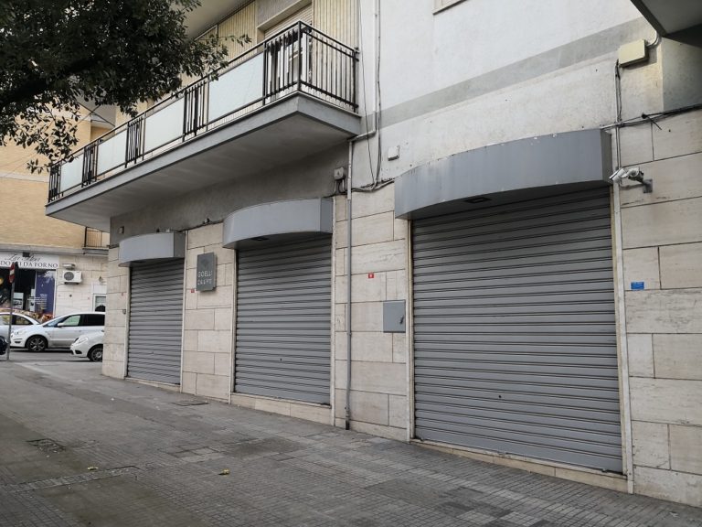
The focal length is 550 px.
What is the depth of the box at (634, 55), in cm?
547.7
